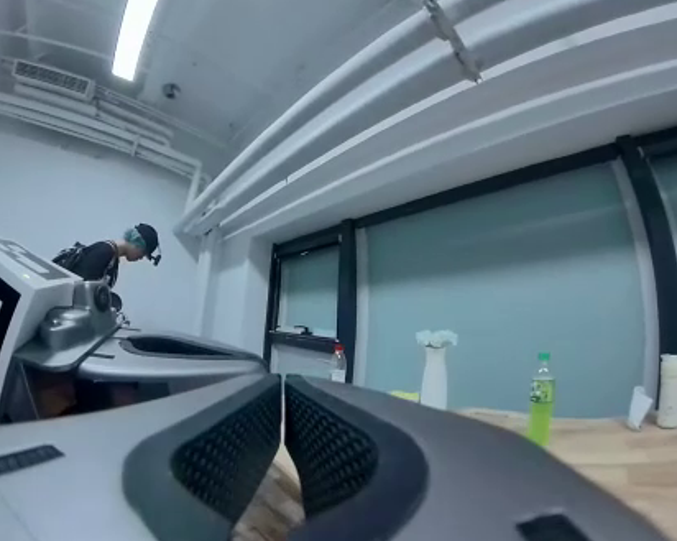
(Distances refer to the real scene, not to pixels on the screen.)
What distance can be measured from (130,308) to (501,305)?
291.6cm

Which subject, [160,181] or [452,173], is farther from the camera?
[160,181]

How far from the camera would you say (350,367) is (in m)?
1.616

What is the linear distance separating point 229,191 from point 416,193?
58.77 inches

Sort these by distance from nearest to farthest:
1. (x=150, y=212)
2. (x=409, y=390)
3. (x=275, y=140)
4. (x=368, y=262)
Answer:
(x=275, y=140)
(x=409, y=390)
(x=368, y=262)
(x=150, y=212)

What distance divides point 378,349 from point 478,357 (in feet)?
1.955

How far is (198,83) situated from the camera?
1.877 meters

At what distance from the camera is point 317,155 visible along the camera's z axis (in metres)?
1.394

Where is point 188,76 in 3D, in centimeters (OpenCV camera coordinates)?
(-141.2, -196.2, 177.2)

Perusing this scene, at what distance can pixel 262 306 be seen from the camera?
7.375 feet

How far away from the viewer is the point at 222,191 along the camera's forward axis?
1771 millimetres

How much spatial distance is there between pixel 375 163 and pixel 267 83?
1.622 meters

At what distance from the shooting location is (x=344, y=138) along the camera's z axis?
1.268m

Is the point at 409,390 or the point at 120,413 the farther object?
the point at 409,390

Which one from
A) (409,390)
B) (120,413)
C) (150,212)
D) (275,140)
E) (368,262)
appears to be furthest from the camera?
(150,212)

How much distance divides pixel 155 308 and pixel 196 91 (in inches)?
93.11

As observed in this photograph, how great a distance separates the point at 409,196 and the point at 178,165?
8.387 ft

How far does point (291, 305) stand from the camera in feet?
7.316

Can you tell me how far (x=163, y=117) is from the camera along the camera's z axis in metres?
2.118

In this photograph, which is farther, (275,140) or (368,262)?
(368,262)

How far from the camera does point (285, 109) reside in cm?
210.0

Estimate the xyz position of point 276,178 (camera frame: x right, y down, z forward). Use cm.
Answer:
(-41.0, -63.7, 160.5)

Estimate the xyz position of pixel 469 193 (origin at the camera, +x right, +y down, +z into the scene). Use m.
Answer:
(0.752, -0.424, 1.346)
